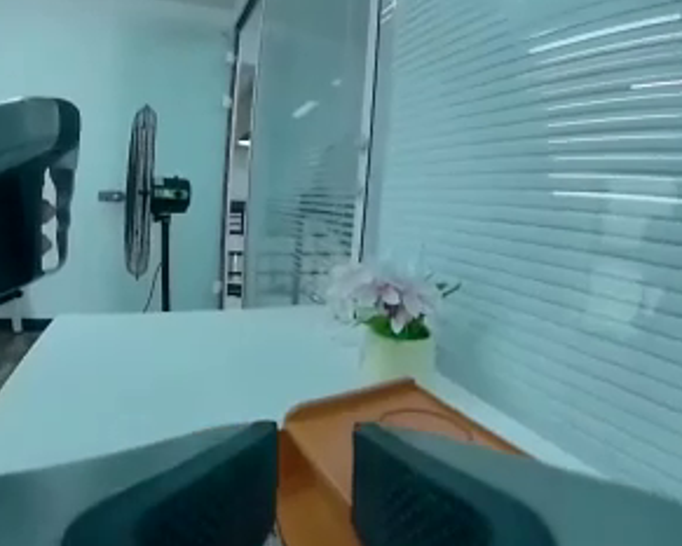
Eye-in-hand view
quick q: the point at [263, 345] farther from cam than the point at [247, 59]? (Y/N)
N
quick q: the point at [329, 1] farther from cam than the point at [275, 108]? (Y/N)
N
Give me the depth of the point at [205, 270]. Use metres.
Depth: 2.43 m.
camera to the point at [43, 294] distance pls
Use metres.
1.97 m or so.
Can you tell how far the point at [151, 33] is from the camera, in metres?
Its depth is about 1.82 m.
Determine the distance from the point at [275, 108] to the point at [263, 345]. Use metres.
Approximately 1.02 m.
